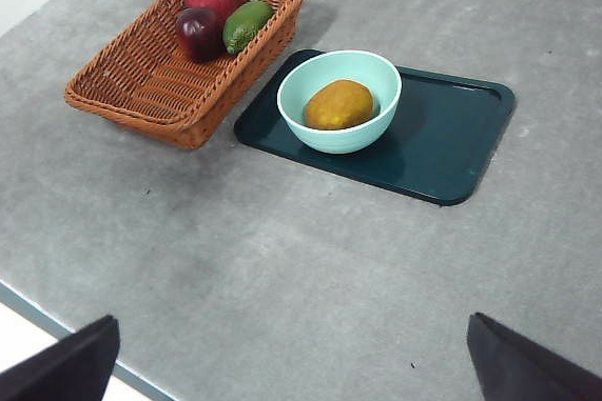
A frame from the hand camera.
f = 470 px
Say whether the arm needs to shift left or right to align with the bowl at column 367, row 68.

Right.

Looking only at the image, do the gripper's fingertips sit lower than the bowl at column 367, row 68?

Yes.

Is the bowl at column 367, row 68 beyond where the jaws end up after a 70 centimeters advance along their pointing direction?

No.

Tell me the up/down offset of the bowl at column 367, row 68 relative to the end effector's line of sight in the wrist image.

Up 3.6 centimeters.

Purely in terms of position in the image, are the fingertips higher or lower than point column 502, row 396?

Higher.

